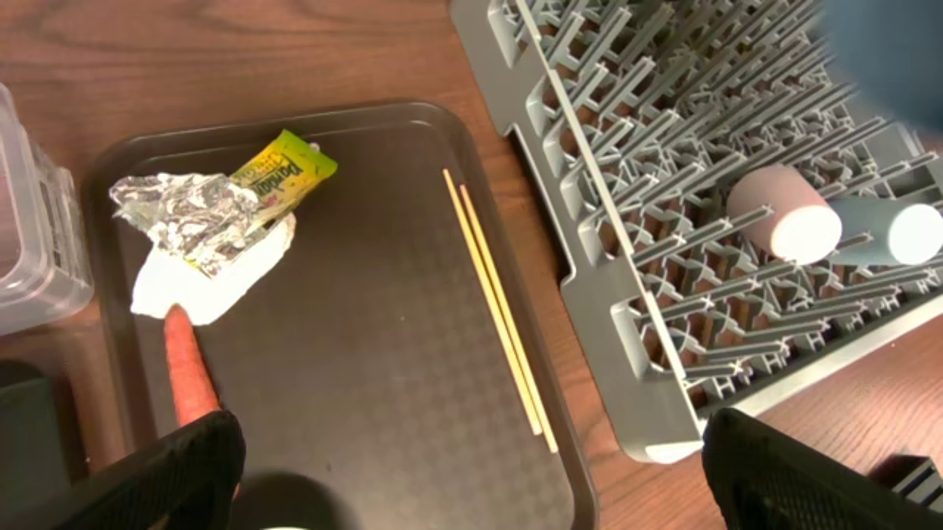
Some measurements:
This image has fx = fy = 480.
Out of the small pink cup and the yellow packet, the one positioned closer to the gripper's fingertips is the yellow packet.
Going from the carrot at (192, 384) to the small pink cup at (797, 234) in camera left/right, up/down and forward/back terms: 46 centimeters to the right, 10 centimeters up and 9 centimeters forward.
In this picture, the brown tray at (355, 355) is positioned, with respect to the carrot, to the right.
